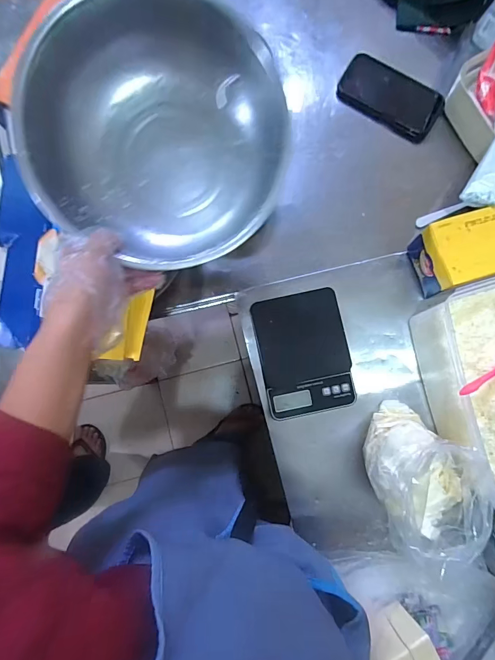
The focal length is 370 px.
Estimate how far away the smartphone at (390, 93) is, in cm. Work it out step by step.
Edge pixels: (344, 71), (434, 123)
Actual size across the view: about 17.5 cm
Apparent size = sqrt((434 - 344)^2 + (123 - 71)^2) = 104 px
Distance from the camera = focal length * actual size / apparent size = 370 * 17.5 / 104 = 62.3 cm
